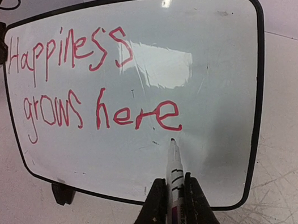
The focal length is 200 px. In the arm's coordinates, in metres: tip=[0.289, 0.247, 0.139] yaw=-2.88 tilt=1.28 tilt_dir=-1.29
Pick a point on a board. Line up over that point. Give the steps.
Board: pixel (224, 65)
Going straight down, the gripper lands at: (186, 221)
Gap right in the image: about 0.038 m
Gap up in the image: about 0.086 m
Image right, in the arm's axes = (cos(yaw), sin(yaw)) = (cos(-2.88), sin(-2.88)) = (-0.966, -0.259)
Image up, in the arm's axes = (-sin(yaw), cos(yaw)) = (0.259, -0.966)
Move = gap right * image right + gap up * image up = 0.038 * (-0.966, -0.259) + 0.086 * (0.259, -0.966) = (-0.014, -0.093) m
Goal = tip + move = (0.289, 0.247) + (-0.014, -0.093) = (0.275, 0.154) m
Length of the move = sqrt((-0.014)^2 + (-0.093)^2) = 0.094 m
Lined up before moving (within 0.02 m)? 0.094 >= 0.02, so no
